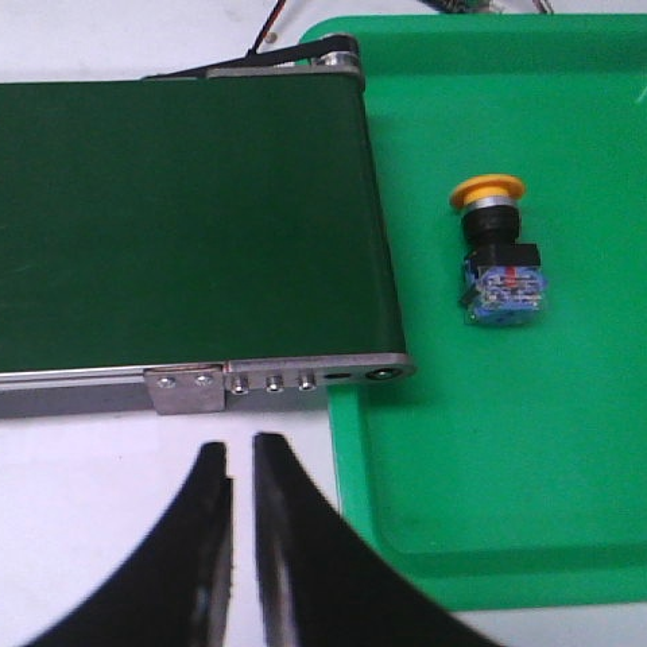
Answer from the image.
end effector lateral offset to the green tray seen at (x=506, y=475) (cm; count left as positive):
-12
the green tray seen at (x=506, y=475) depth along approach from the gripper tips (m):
0.17
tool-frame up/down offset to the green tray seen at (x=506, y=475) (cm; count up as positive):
-12
